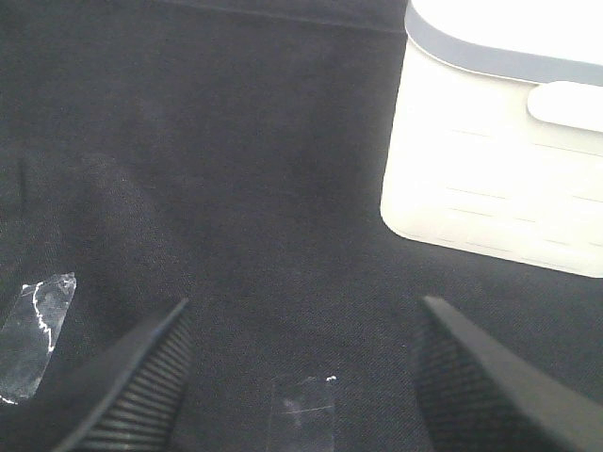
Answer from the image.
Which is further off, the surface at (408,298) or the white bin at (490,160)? the surface at (408,298)
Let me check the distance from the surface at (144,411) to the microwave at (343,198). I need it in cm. I can't see the microwave here.
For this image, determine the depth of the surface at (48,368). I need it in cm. 34.6cm
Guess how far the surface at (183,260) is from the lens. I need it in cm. 40.8cm
